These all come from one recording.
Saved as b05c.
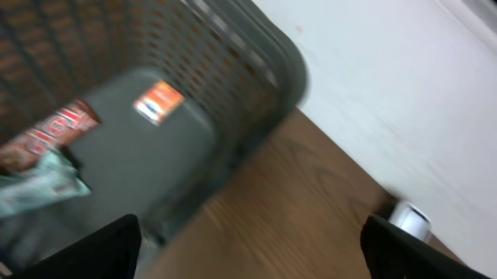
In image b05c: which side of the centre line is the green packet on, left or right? left
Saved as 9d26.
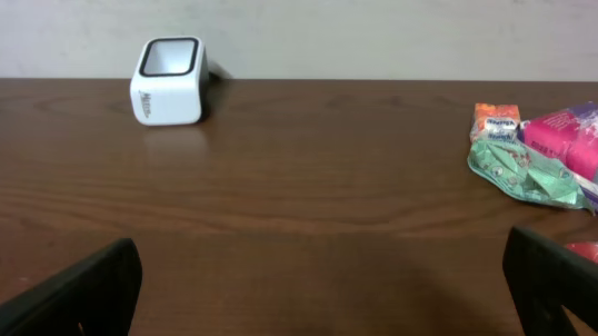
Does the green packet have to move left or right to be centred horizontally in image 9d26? left
